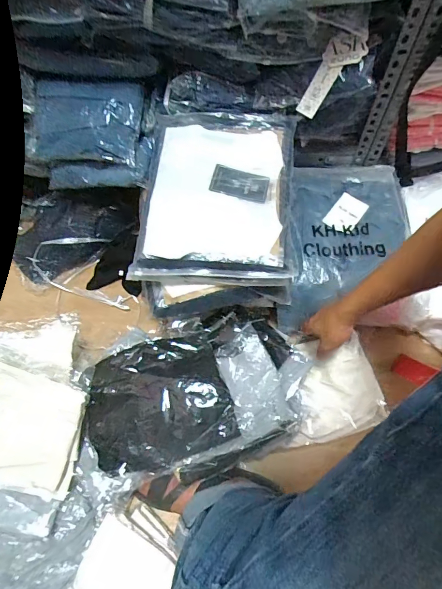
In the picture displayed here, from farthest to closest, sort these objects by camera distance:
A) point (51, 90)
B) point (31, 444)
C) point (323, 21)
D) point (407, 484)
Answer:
point (51, 90) > point (31, 444) > point (323, 21) > point (407, 484)

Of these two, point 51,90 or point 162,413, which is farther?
point 51,90

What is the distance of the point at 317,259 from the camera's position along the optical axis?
695 mm

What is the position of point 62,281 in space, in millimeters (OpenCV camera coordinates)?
(-360, -29, 849)

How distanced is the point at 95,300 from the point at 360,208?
0.591 metres

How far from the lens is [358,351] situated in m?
0.710

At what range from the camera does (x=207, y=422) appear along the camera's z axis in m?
0.602

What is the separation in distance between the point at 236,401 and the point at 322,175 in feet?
1.615

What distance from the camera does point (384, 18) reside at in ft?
1.742

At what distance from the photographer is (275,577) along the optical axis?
8.43 inches

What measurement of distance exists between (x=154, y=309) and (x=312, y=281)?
0.293m

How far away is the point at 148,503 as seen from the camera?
659 mm

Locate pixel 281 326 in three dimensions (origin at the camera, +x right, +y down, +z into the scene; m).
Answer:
(0.117, 0.062, 0.727)

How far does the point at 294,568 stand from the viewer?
0.213 meters

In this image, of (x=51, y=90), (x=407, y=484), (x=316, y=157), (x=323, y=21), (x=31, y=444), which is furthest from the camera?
(x=316, y=157)

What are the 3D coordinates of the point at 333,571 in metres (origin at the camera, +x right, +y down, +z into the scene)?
(0.062, 0.153, 0.206)

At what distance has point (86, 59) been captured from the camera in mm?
633

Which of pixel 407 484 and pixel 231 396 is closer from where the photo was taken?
pixel 407 484

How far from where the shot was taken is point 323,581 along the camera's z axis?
8.00 inches

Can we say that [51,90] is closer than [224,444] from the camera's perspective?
No

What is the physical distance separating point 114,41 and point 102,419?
62.6 centimetres

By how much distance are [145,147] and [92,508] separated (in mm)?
648

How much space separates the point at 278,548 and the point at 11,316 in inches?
31.58
